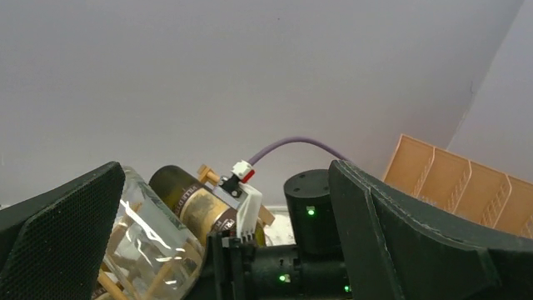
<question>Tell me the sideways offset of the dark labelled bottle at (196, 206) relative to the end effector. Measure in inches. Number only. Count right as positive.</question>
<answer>-2.4</answer>
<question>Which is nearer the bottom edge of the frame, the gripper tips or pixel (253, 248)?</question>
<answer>Pixel (253, 248).</answer>
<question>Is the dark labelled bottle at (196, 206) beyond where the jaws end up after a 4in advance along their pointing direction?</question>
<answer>Yes.</answer>
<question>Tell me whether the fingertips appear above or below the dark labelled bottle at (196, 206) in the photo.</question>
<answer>Above.</answer>
